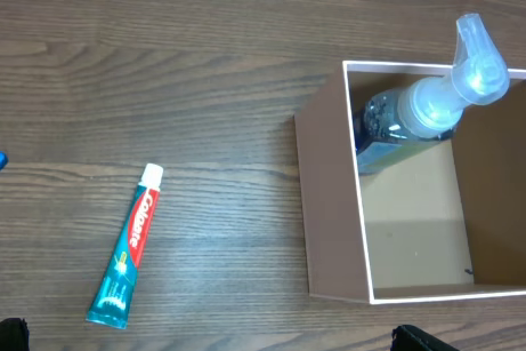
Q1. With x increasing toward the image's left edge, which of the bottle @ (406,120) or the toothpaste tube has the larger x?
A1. The toothpaste tube.

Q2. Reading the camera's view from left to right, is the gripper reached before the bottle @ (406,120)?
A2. Yes.

